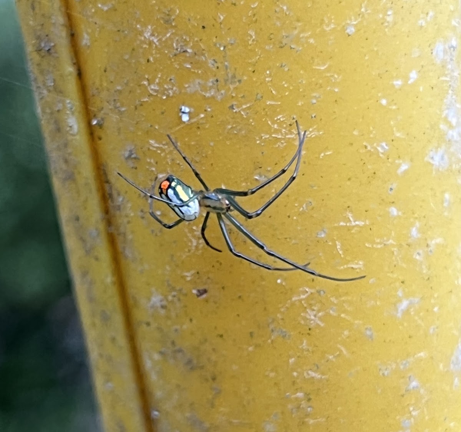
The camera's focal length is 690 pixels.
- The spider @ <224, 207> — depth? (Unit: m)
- 0.061 m
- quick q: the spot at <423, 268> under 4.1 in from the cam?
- yes
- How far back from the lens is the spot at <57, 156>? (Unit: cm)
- 6.5 cm
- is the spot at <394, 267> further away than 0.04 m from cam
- yes
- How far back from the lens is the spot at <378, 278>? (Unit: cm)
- 6.0 cm
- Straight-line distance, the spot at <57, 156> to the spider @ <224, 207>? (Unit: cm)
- 1.7 cm
